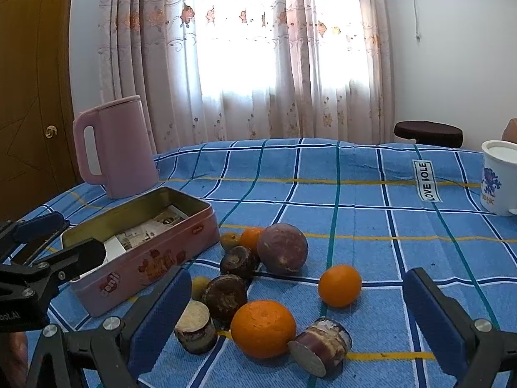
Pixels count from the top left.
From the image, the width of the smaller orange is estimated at 37mm.
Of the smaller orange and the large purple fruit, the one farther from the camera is the large purple fruit.
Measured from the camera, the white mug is 276mm away.
